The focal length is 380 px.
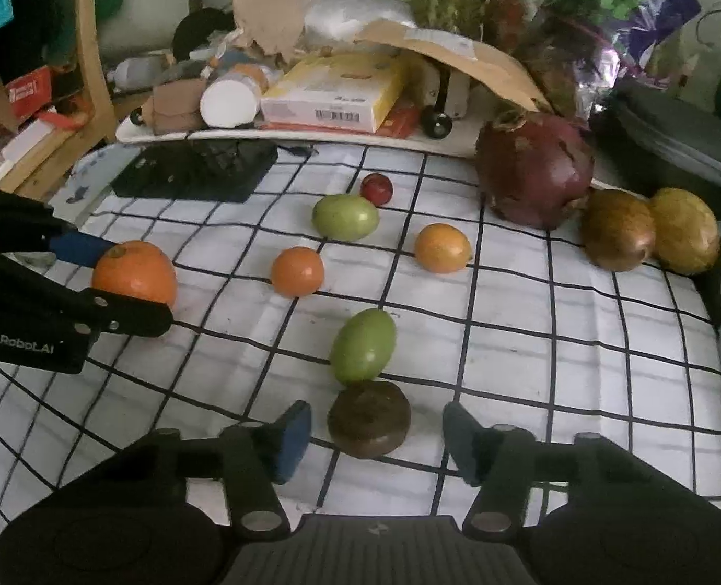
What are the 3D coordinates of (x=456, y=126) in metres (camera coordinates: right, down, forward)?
(0.081, -0.144, 0.310)

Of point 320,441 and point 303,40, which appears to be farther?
point 303,40

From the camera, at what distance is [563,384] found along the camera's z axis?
0.17 metres

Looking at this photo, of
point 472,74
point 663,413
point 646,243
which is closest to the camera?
point 663,413

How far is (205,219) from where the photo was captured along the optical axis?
26.0cm

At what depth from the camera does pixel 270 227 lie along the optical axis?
0.812 feet

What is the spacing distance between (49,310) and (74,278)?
0.16 meters

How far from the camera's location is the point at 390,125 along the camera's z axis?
310 millimetres

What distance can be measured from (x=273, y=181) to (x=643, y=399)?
28.0cm

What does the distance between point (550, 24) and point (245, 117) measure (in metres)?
0.28

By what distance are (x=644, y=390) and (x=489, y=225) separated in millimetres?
139

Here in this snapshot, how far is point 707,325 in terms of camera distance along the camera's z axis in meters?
0.18

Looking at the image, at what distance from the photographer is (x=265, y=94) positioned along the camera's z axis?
31.3 centimetres

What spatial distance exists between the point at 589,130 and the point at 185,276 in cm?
32.5

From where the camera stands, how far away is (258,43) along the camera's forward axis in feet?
0.97

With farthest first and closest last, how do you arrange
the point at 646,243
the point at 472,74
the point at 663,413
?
the point at 472,74
the point at 646,243
the point at 663,413

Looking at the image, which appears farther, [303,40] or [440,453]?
[303,40]

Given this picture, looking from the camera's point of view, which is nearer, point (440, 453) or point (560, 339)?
point (440, 453)

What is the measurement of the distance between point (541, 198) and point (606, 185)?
9.2 centimetres

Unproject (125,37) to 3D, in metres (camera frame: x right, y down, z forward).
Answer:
(-0.536, -0.585, 0.624)

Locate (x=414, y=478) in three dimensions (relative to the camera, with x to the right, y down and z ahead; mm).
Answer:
(22, 77, 149)

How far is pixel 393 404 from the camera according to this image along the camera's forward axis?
0.499ft

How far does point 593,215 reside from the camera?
0.702 ft
